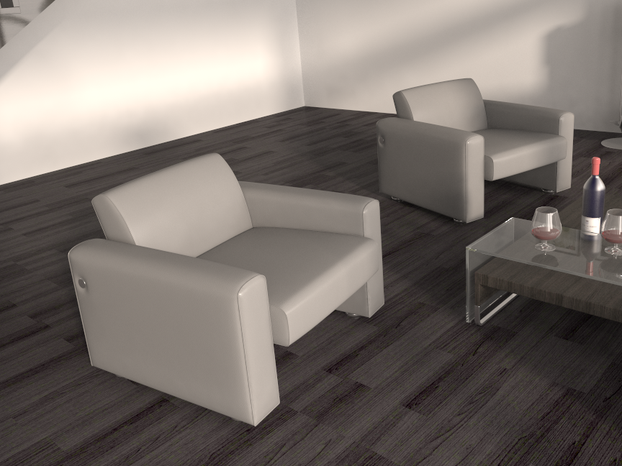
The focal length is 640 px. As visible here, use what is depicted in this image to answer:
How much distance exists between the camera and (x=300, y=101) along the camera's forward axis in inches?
310

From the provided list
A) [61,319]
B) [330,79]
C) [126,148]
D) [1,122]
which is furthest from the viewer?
[330,79]

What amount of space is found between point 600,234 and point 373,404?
45.9 inches

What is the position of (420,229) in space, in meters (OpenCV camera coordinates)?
(0.64, -0.02, 3.71)

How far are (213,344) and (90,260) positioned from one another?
0.59 m

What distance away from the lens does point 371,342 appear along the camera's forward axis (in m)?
2.61

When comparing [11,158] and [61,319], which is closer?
[61,319]

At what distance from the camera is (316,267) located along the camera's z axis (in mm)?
2321

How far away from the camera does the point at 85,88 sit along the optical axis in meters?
5.82

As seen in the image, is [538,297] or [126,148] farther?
[126,148]

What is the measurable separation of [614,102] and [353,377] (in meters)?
4.21

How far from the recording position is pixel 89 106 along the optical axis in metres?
5.89

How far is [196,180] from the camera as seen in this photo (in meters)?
2.68

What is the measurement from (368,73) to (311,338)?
498cm

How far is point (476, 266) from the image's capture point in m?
2.62

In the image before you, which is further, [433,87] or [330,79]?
[330,79]

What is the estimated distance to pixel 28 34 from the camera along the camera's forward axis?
17.6ft

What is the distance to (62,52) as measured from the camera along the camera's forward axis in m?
5.60

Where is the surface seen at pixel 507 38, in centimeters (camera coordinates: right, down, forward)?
(184, -182, 585)

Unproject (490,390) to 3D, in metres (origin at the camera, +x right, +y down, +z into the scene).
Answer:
(0.63, 0.55, 2.25)

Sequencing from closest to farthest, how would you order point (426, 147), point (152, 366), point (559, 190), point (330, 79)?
point (152, 366) → point (426, 147) → point (559, 190) → point (330, 79)

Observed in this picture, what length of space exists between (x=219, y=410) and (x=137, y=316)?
428 millimetres

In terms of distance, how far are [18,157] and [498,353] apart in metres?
4.60
